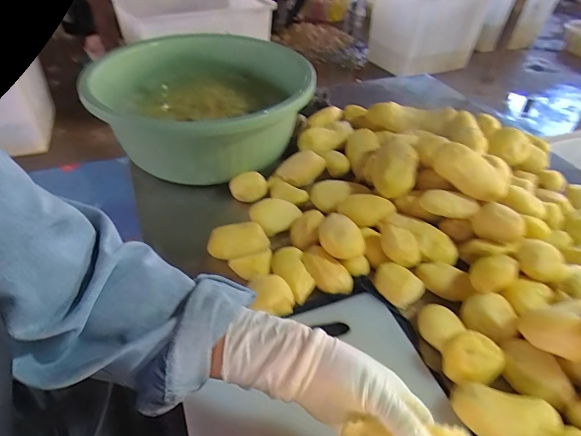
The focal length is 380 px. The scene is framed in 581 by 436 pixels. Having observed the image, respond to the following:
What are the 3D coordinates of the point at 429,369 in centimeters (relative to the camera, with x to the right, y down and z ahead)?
(16.5, 18.0, 44.6)

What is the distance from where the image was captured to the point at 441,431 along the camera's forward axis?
27.4 centimetres

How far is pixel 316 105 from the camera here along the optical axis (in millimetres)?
923

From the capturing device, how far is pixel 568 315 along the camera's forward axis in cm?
42.3

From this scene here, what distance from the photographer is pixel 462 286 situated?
0.521 metres

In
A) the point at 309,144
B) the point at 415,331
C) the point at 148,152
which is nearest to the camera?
the point at 415,331

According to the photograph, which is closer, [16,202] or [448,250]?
[16,202]

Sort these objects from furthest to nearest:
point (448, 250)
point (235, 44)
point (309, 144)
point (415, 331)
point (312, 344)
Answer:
point (235, 44) > point (309, 144) > point (448, 250) > point (415, 331) > point (312, 344)

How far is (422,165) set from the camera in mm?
624

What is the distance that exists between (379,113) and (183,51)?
44.9 centimetres

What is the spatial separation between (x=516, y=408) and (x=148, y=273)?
398 millimetres

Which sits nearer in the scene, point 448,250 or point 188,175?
point 448,250

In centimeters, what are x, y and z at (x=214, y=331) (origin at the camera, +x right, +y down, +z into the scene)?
(-6.1, 9.1, 30.3)

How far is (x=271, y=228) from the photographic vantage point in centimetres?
62.0

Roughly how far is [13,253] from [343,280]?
1.275 feet

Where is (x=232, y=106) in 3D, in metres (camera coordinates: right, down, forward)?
(-0.128, -0.243, 0.823)

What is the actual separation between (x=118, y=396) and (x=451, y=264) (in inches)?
18.65

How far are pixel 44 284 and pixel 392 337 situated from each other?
0.385 meters

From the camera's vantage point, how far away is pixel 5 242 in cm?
23.8

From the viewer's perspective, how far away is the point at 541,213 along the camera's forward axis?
582 mm

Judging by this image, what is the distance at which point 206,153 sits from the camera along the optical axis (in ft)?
1.910

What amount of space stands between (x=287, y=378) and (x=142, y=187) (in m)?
0.526

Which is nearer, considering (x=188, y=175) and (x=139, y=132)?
(x=139, y=132)
